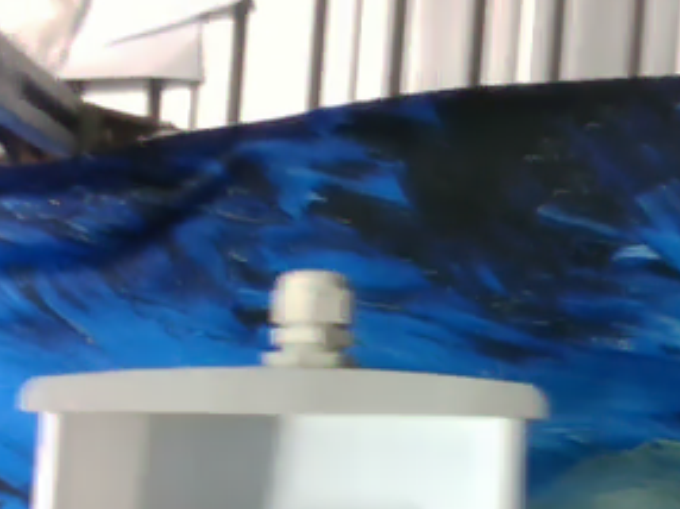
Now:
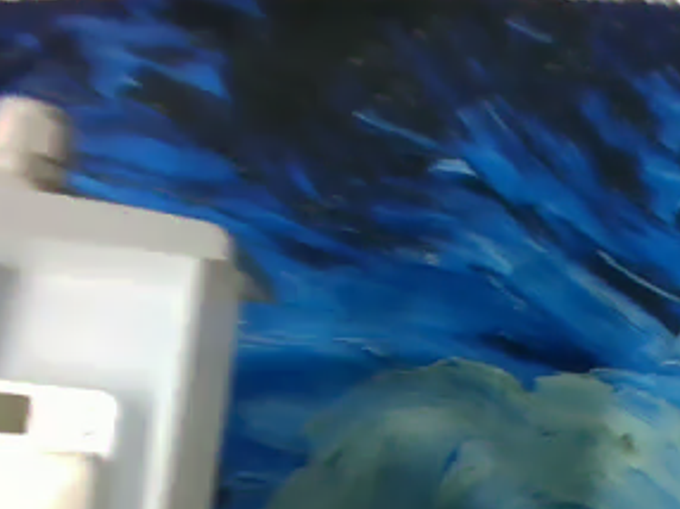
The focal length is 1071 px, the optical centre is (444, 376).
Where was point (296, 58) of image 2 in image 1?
[473, 159]
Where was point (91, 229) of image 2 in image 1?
[417, 405]
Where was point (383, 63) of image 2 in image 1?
[559, 156]
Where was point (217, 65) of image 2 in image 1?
[398, 174]
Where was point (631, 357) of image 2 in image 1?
out of view
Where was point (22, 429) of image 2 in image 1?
out of view
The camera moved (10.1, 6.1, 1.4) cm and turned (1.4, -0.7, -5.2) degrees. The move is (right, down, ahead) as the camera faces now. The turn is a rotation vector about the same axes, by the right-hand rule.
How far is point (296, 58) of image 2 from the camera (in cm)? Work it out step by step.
In image 1: (473, 159)
Lens distortion: small
Without the rotation = (473, 159) rotated by (-1.4, 0.7, 5.2) degrees = (504, 190)
Shift in x = 504 − 296 = 208 px
Pixels from centre = 504 − 444 = 60 px
Depth = (focal length × move right − pixels from centre × move ahead) ÷ shift = (1071 × 10.1 − 60 × 1.4) ÷ 208 = (10817.1 − 84) ÷ 208 = 10733.1 ÷ 208 = 51.6 cm
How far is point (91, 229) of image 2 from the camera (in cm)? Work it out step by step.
In image 1: (417, 405)
Lens distortion: small
Without the rotation = (417, 405) rotated by (-1.4, 0.7, 5.2) degrees = (426, 429)
Shift in x = 426 − 91 = 335 px
Pixels from centre = 426 − 444 = -18 px
Depth = (focal length × move right − pixels from centre × move ahead) ÷ shift = (1071 × 10.1 − (-18) × 1.4) ÷ 335 = (10817.1 − (-25.2)) ÷ 335 = 10842.3 ÷ 335 = 32.4 cm
